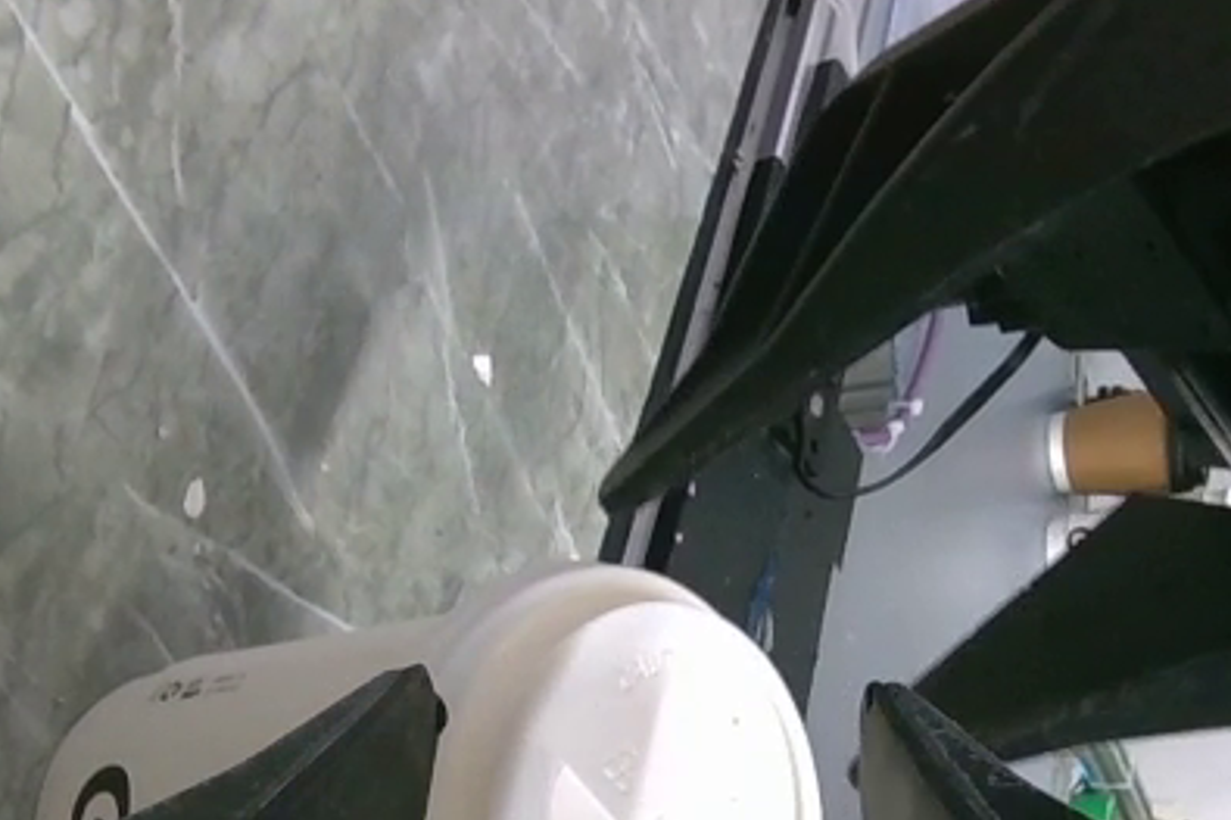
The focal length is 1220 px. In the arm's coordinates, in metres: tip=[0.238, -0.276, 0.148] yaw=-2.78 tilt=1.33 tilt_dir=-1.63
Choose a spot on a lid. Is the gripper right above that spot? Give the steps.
Lid: pixel (656, 818)
Spot straight below the gripper: (515, 710)
Gap right in the image ≈ 0.028 m
Gap up in the image ≈ -0.014 m
Image right, in the arm's axes = (cos(yaw), sin(yaw)) = (cos(-2.78), sin(-2.78)) = (-0.935, -0.354)
Image up, in the arm's axes = (-sin(yaw), cos(yaw)) = (0.354, -0.935)
Move = gap right * image right + gap up * image up = 0.028 * (-0.935, -0.354) + (-0.014) * (0.354, -0.935) = (-0.031, 0.003) m
New position = tip + move = (0.238, -0.276) + (-0.031, 0.003) = (0.207, -0.273) m
Length of the move = sqrt((-0.031)^2 + 0.003^2) = 0.031 m
Lined up (within 0.02 m)? 0.031 >= 0.02, so no
